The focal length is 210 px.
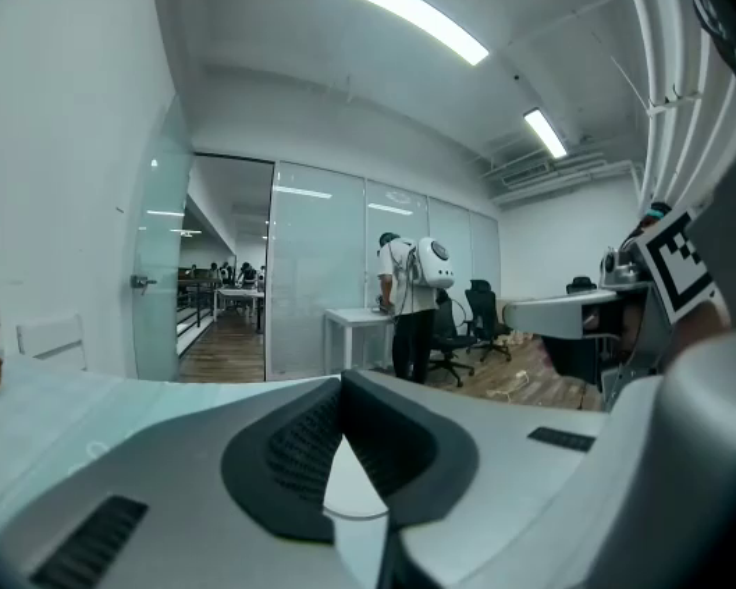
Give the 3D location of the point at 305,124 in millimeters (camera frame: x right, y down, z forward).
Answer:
(-650, -1889, 1811)

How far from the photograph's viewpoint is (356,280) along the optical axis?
7.657ft

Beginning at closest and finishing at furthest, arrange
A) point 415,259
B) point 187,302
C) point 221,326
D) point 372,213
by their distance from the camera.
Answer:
point 415,259, point 372,213, point 187,302, point 221,326

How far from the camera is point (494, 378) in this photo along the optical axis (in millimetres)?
2186

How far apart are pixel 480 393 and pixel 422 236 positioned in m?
2.017

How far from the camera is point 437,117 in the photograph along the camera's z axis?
2277 mm

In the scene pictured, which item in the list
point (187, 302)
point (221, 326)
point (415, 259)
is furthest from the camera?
point (221, 326)

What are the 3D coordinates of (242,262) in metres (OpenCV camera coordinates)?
(-2.542, -0.615, 3.760)

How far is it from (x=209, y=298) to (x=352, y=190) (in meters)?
3.772

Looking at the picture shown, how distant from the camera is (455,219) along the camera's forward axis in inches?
127.03

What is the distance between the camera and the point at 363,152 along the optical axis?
2.224 m

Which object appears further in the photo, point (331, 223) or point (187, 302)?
point (187, 302)

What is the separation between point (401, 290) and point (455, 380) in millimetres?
1312

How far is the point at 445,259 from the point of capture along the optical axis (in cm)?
147.7

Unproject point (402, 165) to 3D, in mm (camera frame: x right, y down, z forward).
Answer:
(522, -1749, 2551)

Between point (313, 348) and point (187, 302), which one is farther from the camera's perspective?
point (187, 302)

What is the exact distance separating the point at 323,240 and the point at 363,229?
517mm

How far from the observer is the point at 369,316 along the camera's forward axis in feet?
6.169

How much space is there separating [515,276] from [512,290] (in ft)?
0.925

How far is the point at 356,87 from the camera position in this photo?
5.697 feet

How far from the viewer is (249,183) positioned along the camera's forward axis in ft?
6.730

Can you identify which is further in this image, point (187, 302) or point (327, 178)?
point (187, 302)

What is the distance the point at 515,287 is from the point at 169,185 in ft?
17.583
